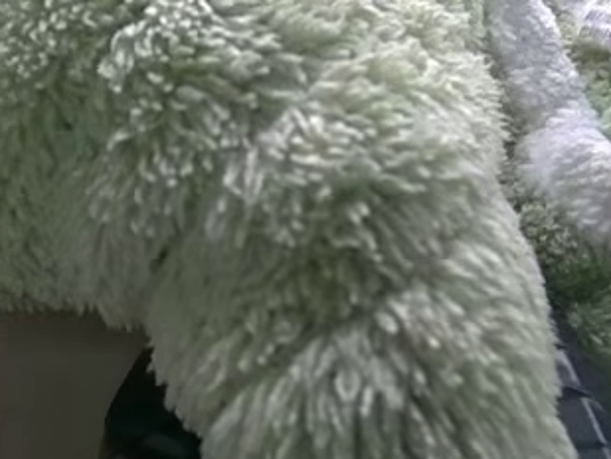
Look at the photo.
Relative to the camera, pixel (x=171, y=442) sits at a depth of 6 centimeters.
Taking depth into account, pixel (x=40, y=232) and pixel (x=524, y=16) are 7 centimeters apart.
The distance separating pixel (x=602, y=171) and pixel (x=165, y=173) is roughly 5 centimeters.
